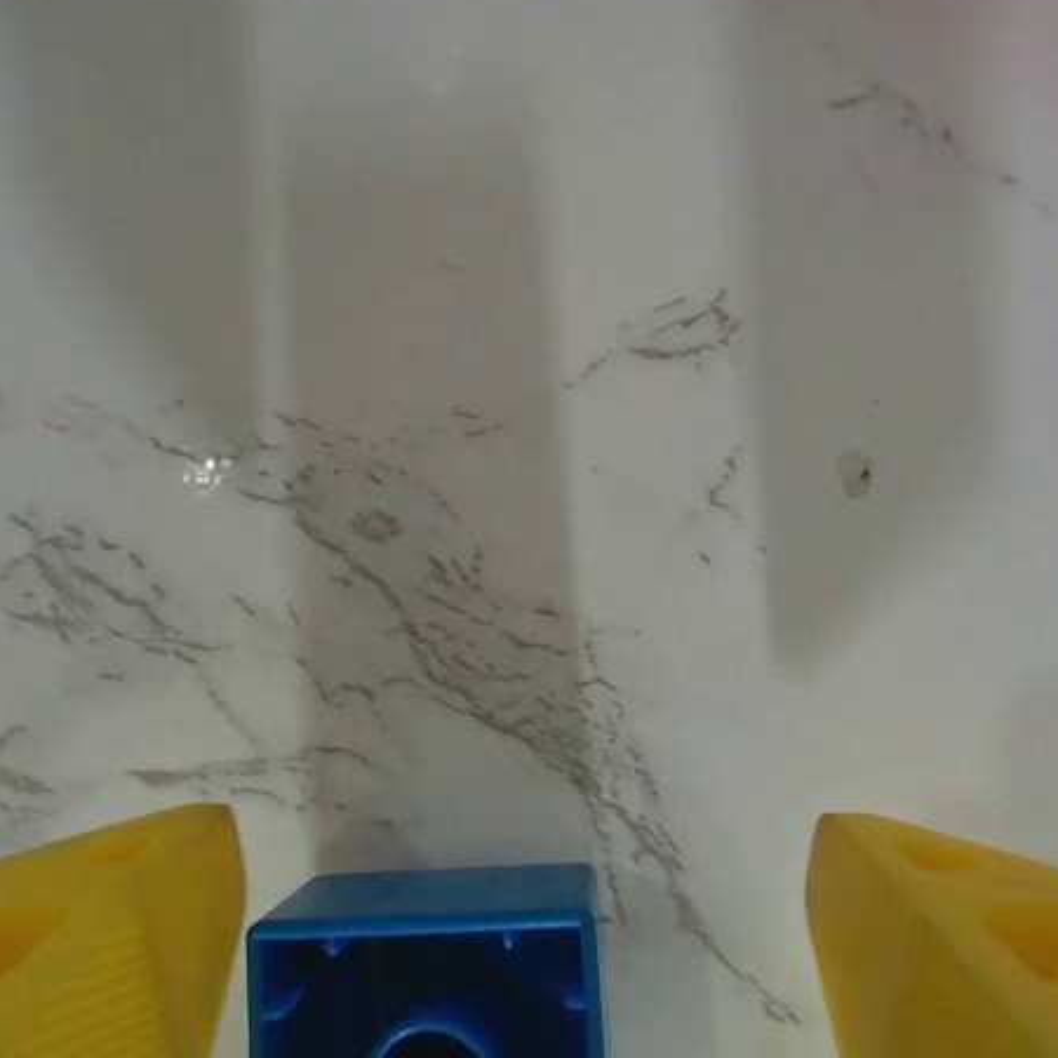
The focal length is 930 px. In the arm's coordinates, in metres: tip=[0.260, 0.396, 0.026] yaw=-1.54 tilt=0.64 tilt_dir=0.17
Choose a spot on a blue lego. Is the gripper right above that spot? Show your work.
Blue lego: at (414, 962)
Where the gripper would land: (527, 858)
Gap right in the image ≈ -0.010 m
Gap up in the image ≈ -0.009 m
Image right, in the arm's axes = (cos(yaw), sin(yaw)) = (cos(-1.54), sin(-1.54)) = (0.031, -1.000)
Image up, in the arm's axes = (-sin(yaw), cos(yaw)) = (1.000, 0.031)
Move = gap right · image right + gap up · image up = -0.010 · (0.031, -1.000) + (-0.009) · (1.000, 0.031) = (-0.009, 0.010) m
Target = tip + move = (0.260, 0.396) + (-0.009, 0.010) = (0.251, 0.406) m
Distance to move = √((-0.009)² + 0.010²) = 0.013 m
Lined up (within 0.02 m)? 0.013 < 0.02, so yes
